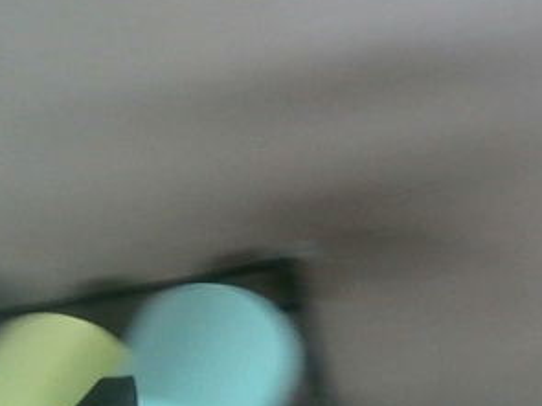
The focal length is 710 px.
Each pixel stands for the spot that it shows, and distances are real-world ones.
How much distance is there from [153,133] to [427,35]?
16.4 cm

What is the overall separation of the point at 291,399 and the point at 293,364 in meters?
0.023

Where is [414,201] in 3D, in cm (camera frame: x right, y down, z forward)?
(8.2, -0.1, 40.3)

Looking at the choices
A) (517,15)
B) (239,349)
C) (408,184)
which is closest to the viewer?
(239,349)

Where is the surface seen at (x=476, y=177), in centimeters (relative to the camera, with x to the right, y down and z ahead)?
(11.6, -1.4, 39.3)

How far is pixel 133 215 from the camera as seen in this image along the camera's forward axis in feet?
1.432

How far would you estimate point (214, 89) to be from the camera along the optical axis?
40.5cm

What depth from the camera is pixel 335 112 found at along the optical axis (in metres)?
0.397

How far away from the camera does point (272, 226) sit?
423 mm

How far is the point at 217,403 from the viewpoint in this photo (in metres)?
0.290

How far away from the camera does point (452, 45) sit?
0.374 metres

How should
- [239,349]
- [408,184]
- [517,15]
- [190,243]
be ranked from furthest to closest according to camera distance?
[190,243], [408,184], [517,15], [239,349]

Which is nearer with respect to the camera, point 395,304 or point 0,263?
point 395,304

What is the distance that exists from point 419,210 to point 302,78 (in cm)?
10.1

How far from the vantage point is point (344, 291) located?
16.80 inches

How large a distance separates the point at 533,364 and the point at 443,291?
0.073 metres

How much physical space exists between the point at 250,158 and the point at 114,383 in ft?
0.878

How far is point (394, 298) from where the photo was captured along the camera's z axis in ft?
1.387

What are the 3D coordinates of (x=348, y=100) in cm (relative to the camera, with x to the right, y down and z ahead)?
(4.3, -5.7, 39.3)

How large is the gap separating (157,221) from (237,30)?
0.122 meters

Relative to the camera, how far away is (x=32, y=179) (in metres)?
0.441

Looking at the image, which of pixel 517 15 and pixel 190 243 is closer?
pixel 517 15
